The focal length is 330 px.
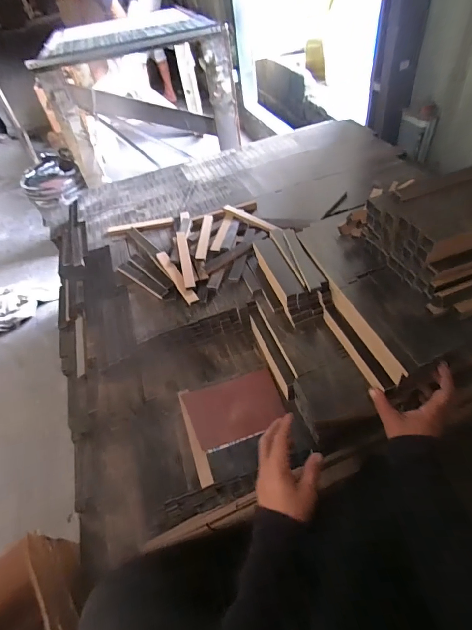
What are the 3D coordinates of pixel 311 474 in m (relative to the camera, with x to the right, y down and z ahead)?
(0.091, 0.189, 0.406)

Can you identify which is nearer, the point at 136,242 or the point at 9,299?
the point at 136,242

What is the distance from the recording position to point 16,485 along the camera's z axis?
3.589 ft

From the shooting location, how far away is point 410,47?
0.986 meters

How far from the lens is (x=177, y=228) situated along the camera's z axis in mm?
849

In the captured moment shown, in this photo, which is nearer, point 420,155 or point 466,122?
point 466,122

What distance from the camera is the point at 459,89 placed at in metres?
0.924

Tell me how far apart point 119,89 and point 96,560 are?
2732 mm

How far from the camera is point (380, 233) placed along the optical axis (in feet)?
1.735

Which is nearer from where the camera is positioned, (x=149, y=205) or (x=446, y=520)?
(x=446, y=520)

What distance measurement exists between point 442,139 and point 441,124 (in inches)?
1.79

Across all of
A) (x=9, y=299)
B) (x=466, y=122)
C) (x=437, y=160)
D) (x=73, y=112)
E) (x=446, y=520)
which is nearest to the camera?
(x=446, y=520)

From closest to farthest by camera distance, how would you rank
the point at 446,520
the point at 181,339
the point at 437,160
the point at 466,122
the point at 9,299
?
the point at 446,520, the point at 181,339, the point at 466,122, the point at 437,160, the point at 9,299

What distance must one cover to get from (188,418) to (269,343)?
0.650 ft

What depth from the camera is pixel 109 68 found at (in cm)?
221.3

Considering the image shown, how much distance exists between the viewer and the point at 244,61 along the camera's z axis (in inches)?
90.69

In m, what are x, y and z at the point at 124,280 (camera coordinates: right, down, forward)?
(-0.251, -0.081, 0.757)

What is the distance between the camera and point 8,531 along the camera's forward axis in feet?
3.335

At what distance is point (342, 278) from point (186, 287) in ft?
1.002

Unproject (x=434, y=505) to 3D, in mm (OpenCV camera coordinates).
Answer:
(260, 248, 444)

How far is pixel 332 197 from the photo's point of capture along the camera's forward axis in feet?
2.796

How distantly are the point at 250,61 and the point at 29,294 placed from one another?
2129 mm

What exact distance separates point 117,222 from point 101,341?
0.394 metres
